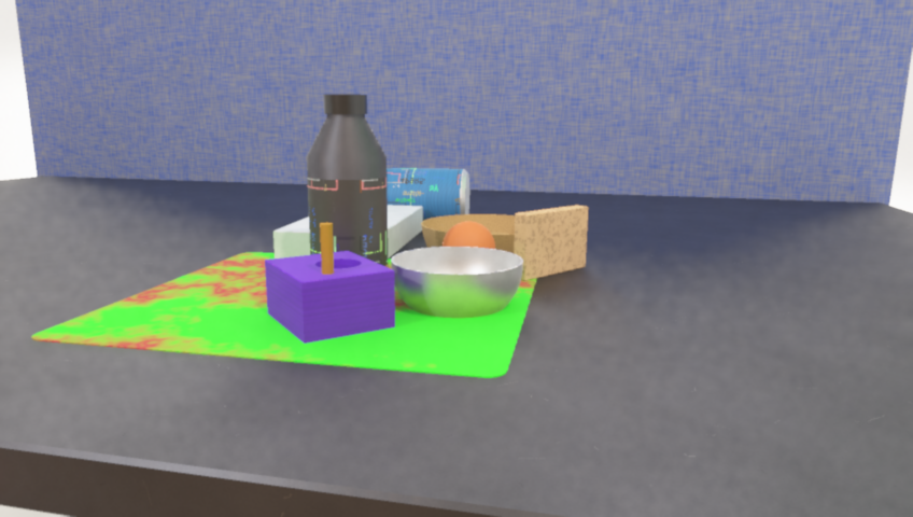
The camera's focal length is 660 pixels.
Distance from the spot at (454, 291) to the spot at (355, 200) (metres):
0.098
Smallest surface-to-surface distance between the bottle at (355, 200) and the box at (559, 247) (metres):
0.100
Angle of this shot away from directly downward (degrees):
78
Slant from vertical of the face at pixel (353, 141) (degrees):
28
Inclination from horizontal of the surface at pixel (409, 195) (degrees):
81
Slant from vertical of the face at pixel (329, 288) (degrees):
0
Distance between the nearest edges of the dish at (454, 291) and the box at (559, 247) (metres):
0.039
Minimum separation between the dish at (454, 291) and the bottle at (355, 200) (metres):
0.014
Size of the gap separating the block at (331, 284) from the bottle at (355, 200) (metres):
0.004
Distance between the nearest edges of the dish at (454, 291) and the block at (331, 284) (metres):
0.016
